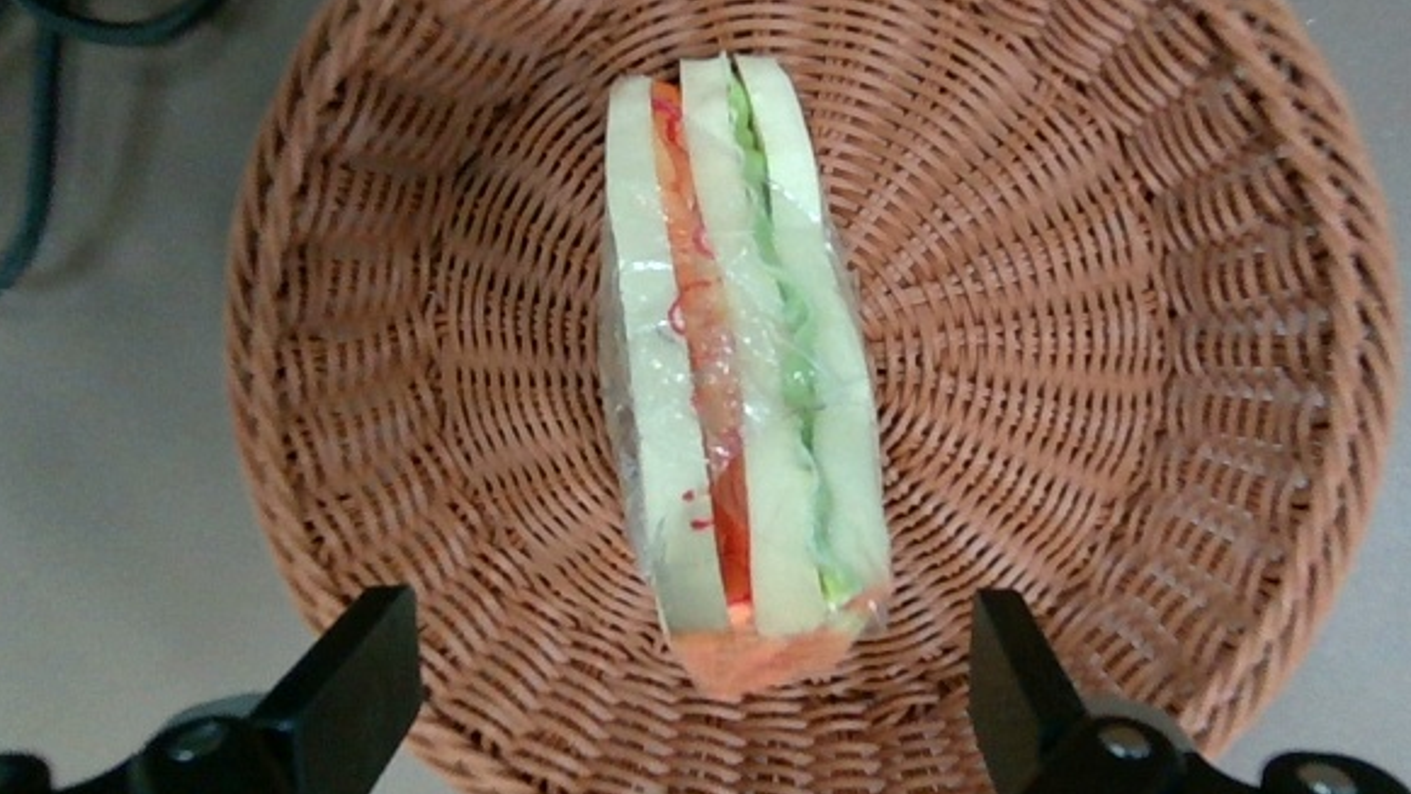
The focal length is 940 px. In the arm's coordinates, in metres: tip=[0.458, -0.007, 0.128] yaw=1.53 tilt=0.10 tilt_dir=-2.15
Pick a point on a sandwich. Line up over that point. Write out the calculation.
Sandwich: at (734, 377)
Where the gripper would land: (707, 588)
Gap right in the picture ≈ 0.003 m
Gap up in the picture ≈ 0.035 m
Picture right, in the arm's axes = (cos(yaw), sin(yaw)) = (cos(1.53), sin(1.53)) = (0.041, 0.999)
Picture up, in the arm's axes = (-sin(yaw), cos(yaw)) = (-0.999, 0.041)
Move = gap right × picture right + gap up × picture up = 0.003 × (0.041, 0.999) + 0.035 × (-0.999, 0.041) = (-0.035, 0.004) m
Goal = tip + move = (0.458, -0.007) + (-0.035, 0.004) = (0.423, -0.003) m
Distance to move = √((-0.035)² + 0.004²) = 0.035 m
Lined up before the move (within 0.02 m)? 0.035 ≥ 0.02, so no
